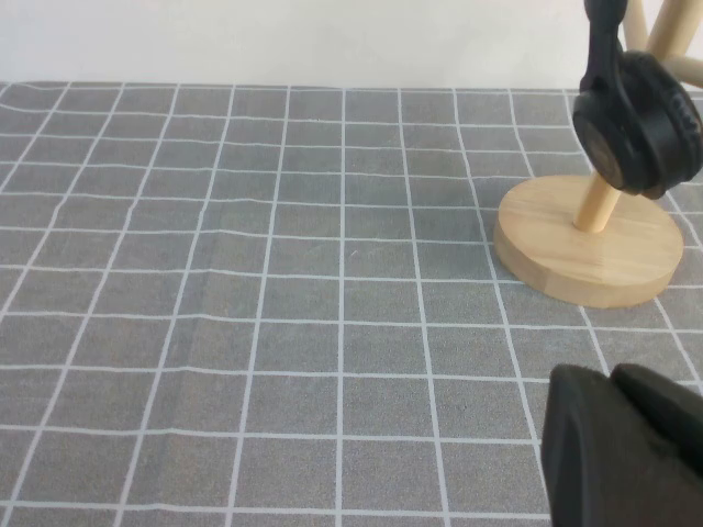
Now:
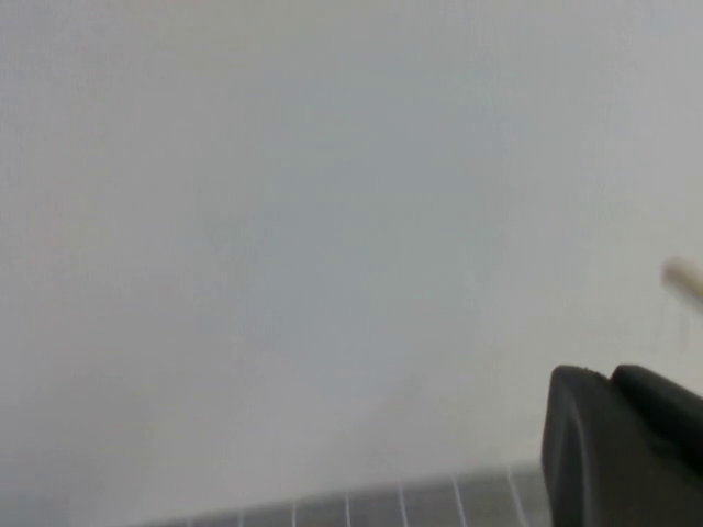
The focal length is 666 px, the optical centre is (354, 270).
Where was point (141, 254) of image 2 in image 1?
out of view
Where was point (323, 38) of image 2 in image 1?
out of view
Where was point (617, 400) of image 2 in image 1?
on the gripper
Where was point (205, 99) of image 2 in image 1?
out of view
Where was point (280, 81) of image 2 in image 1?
out of view
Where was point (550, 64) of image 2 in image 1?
out of view
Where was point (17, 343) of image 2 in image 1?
out of view
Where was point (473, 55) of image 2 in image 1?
out of view
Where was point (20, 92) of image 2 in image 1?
out of view
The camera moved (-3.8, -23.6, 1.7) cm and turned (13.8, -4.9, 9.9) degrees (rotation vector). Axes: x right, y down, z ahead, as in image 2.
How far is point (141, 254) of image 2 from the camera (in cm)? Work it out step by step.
Match in image 1: out of view, so can't triangulate
Depth ≈ 46.5 cm
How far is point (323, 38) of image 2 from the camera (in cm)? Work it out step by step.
Match in image 1: out of view, so can't triangulate
Depth ≈ 40.1 cm
